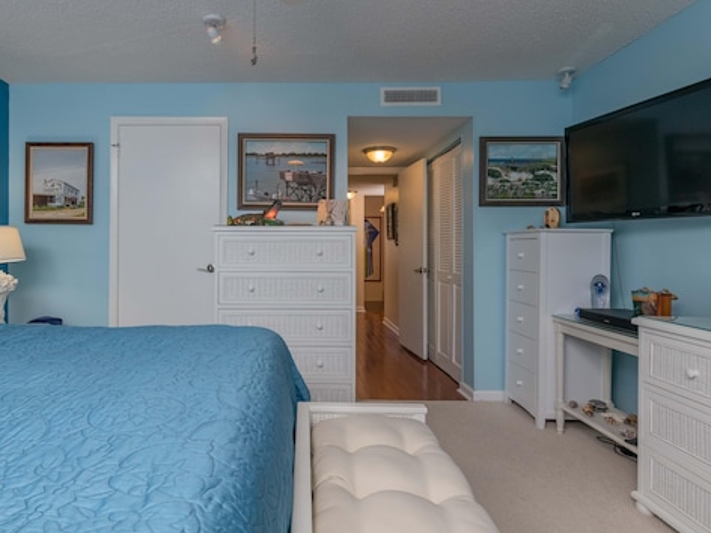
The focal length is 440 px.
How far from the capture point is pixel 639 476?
2170mm

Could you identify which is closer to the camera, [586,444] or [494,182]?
[586,444]

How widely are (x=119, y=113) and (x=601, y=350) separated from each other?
3.81m

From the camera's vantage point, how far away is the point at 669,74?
262 centimetres

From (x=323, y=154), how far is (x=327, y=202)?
0.49 meters

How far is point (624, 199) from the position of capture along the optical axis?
271 cm

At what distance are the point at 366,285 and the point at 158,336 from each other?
7.58m

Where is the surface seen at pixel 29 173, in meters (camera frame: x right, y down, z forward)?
(-2.52, -0.72, 3.16)

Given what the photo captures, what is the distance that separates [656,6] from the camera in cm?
245

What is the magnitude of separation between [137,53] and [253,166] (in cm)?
107

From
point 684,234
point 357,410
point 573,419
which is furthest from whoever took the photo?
point 573,419

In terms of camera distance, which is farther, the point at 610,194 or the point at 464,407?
the point at 464,407

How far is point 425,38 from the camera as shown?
2.67 meters

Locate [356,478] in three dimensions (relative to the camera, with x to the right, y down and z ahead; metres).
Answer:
(0.00, 0.61, 1.31)

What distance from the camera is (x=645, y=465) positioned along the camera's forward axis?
2.13 meters

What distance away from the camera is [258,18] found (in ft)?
7.78

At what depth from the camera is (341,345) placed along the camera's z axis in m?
2.90

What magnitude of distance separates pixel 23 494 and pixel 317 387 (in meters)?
2.33

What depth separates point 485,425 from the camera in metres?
3.05

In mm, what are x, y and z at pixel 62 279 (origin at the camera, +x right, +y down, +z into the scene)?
(-2279, 99, 3233)

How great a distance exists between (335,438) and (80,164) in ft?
9.78

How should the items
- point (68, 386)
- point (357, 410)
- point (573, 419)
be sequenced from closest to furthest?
point (68, 386) < point (357, 410) < point (573, 419)

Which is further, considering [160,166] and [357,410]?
[160,166]
